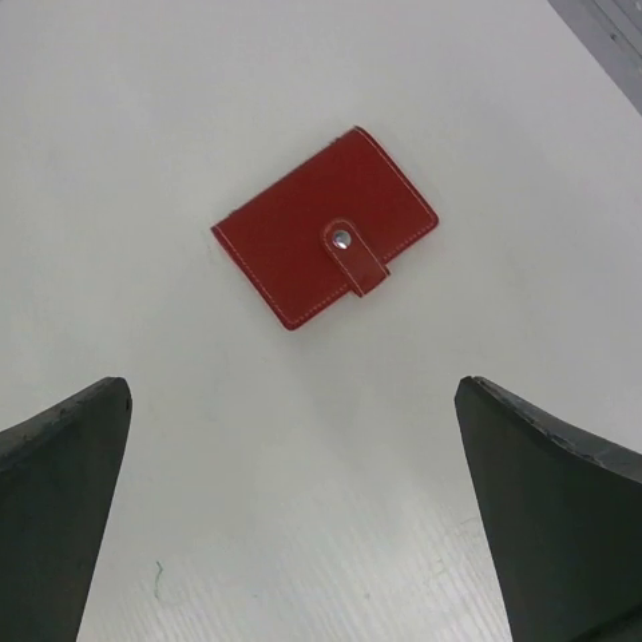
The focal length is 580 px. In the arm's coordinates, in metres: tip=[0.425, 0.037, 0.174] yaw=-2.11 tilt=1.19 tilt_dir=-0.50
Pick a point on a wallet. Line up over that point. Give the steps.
Wallet: at (313, 237)
Spot straight below the gripper: (319, 447)
Error right in the picture ≈ -0.002 m
Error up in the picture ≈ 0.110 m
Picture right, in the arm's axes = (cos(yaw), sin(yaw)) = (cos(-2.11), sin(-2.11)) = (-0.513, -0.858)
Picture up, in the arm's axes = (-sin(yaw), cos(yaw)) = (0.858, -0.513)
Move = error right * picture right + error up * picture up = -0.002 * (-0.513, -0.858) + 0.110 * (0.858, -0.513) = (0.095, -0.055) m
Goal = tip + move = (0.425, 0.037) + (0.095, -0.055) = (0.520, -0.018) m
Length of the move = sqrt(0.095^2 + (-0.055)^2) = 0.110 m
Lined up before moving (within 0.02 m)? 0.110 >= 0.02, so no
